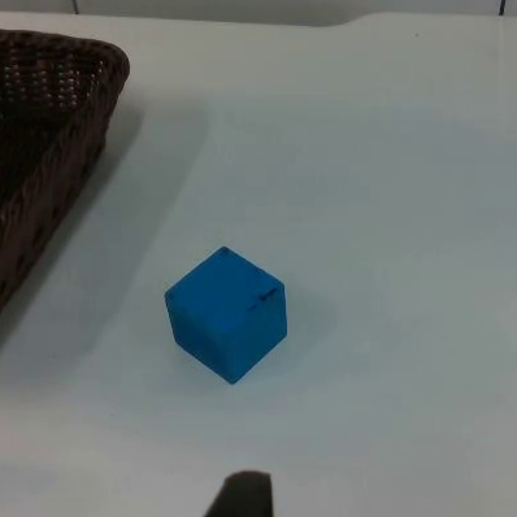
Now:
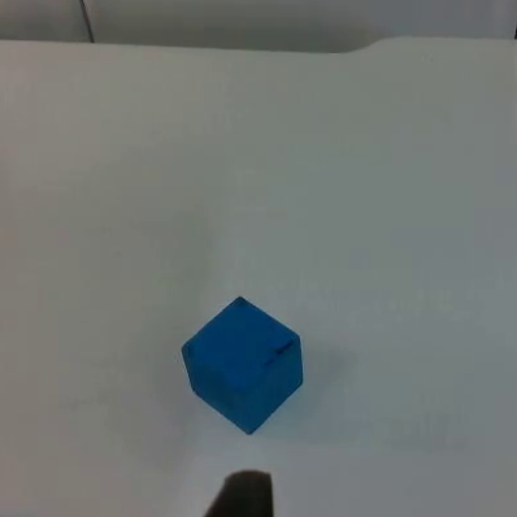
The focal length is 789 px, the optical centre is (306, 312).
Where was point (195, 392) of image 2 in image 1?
[177, 340]
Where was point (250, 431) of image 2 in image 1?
[233, 381]
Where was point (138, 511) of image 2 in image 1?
[119, 456]
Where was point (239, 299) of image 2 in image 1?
[223, 248]
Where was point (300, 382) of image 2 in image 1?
[284, 333]
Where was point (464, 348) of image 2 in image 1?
[447, 304]
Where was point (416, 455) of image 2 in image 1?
[399, 403]
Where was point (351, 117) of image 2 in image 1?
[336, 87]
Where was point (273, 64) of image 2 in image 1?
[259, 36]
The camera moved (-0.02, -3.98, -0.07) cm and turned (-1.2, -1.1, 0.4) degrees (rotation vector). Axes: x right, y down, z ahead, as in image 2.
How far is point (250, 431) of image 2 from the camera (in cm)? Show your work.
Same point in image 1: (233, 381)
Lens distortion: small
Without the rotation = (233, 381) rotated by (1.2, 1.1, -0.4) degrees = (249, 365)
Shift in y = 365 - 431 = -66 px
Pixels from centre = 365 - 312 = 53 px
Depth = (focal length × move down - pixels from centre × move ahead) / shift = (789 × (-3.98) - 53 × (-0.07)) / (-66) = (-3140.22 - (-3.71)) / (-66) = -3136.51 / (-66) = 47.5 cm
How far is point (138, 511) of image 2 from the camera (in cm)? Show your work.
Same point in image 1: (119, 456)
Lens distortion: small
Without the rotation = (119, 456) rotated by (1.2, 1.1, -0.4) degrees = (137, 440)
Shift in y = 440 - 511 = -71 px
Pixels from centre = 440 - 312 = 128 px
Depth = (focal length × move down - pixels from centre × move ahead) / shift = (789 × (-3.98) - 128 × (-0.07)) / (-71) = (-3140.22 - (-8.96)) / (-71) = -3131.26 / (-71) = 44.1 cm
